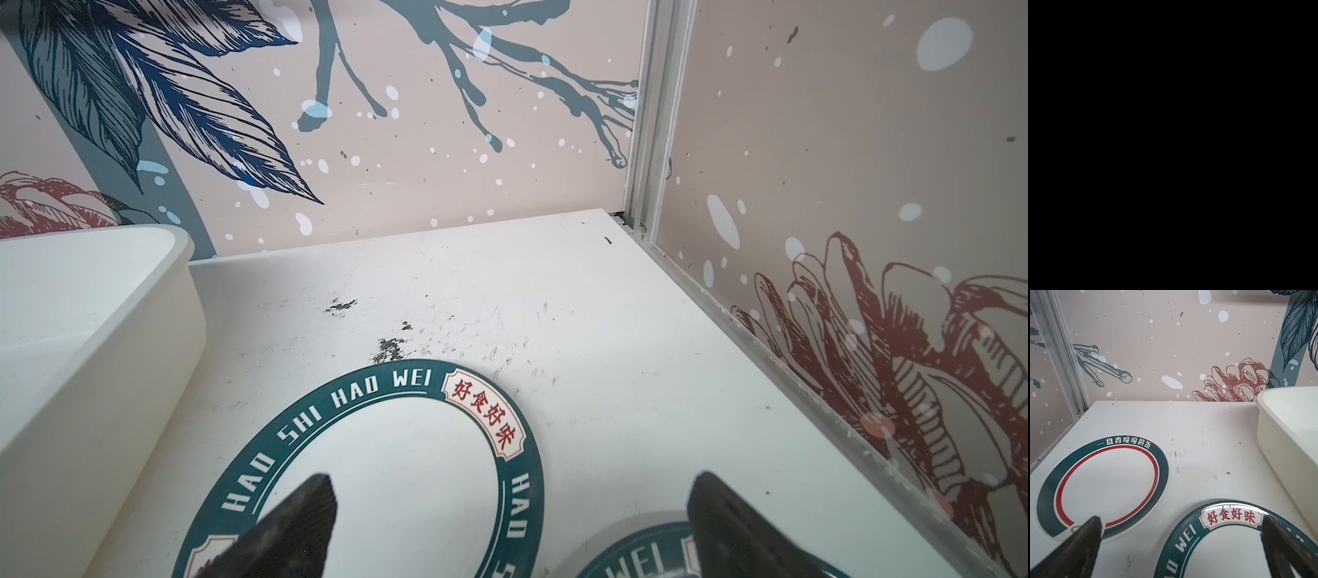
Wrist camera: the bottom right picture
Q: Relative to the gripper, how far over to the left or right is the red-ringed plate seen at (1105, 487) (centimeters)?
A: It's 11.0 centimeters to the left.
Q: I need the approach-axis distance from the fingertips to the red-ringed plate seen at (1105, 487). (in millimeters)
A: 122 millimeters ahead.
